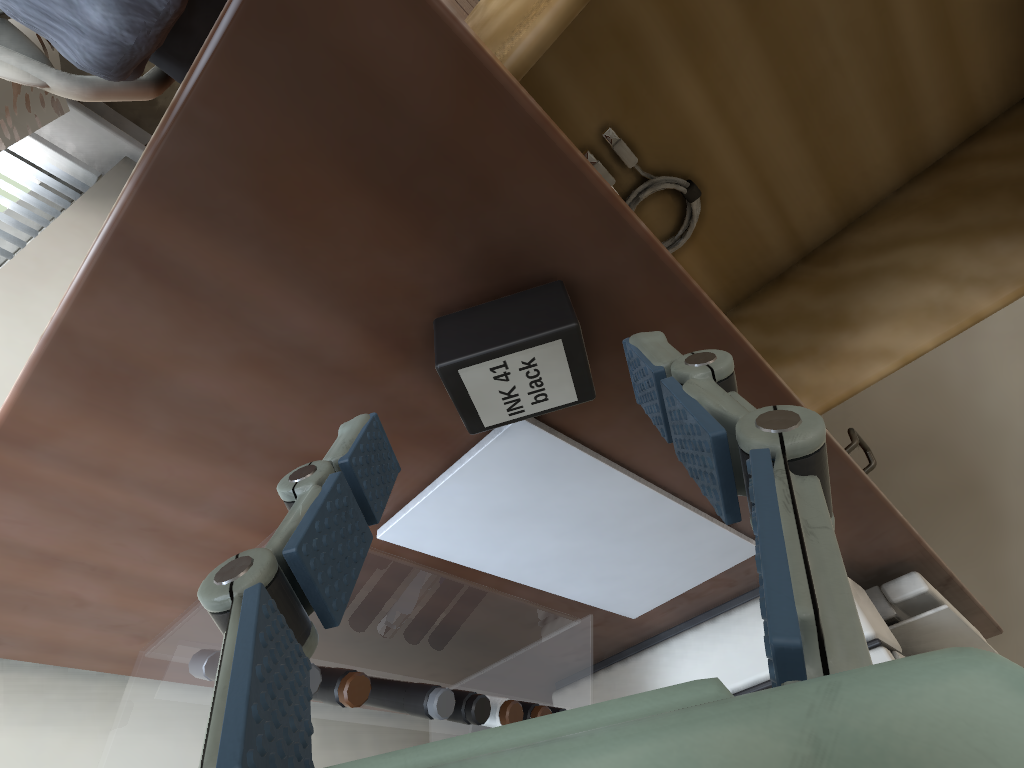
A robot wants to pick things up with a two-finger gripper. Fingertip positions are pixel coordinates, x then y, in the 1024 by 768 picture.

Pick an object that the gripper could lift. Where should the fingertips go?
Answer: [[412, 363], [610, 343]]

